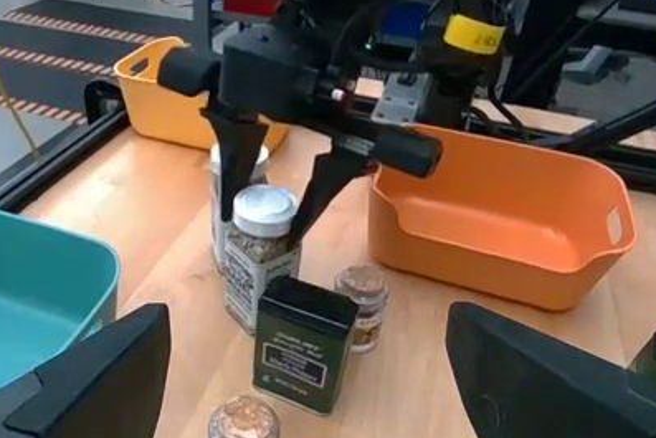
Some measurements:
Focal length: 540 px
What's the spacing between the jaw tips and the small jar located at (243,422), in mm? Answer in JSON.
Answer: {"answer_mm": 194}
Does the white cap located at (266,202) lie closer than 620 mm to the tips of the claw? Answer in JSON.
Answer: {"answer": true}
